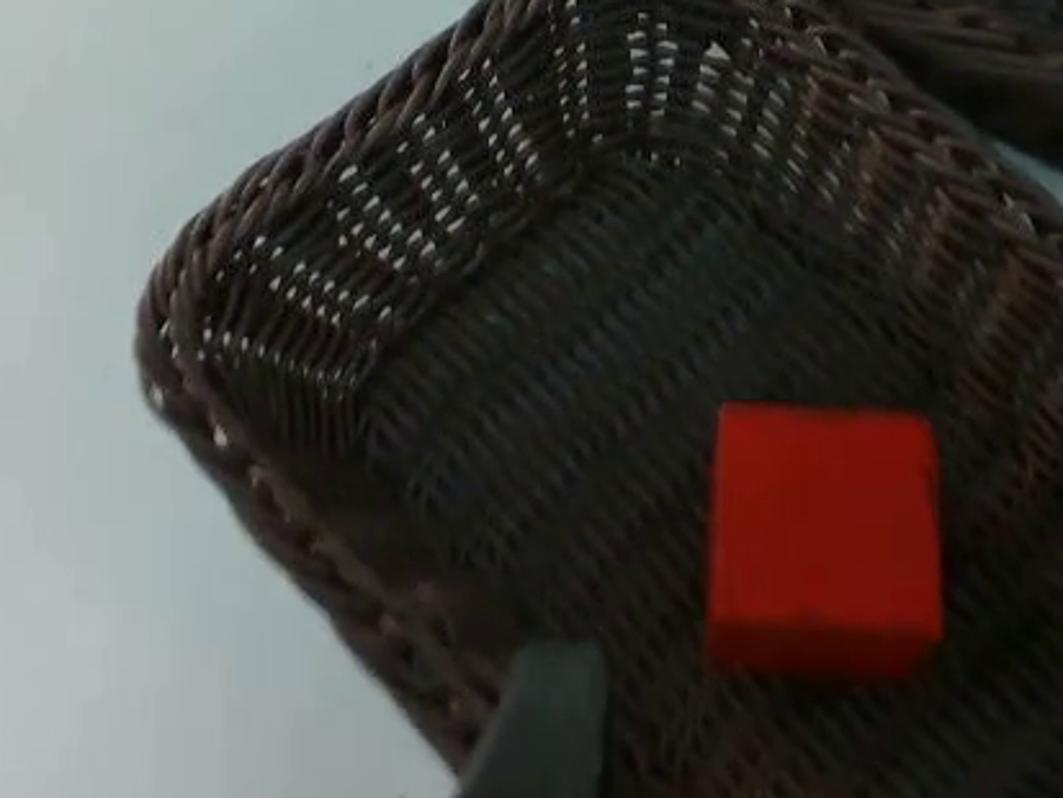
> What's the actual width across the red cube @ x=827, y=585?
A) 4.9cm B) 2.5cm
A)
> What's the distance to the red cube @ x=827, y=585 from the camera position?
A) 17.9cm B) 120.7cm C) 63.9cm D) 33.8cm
D)
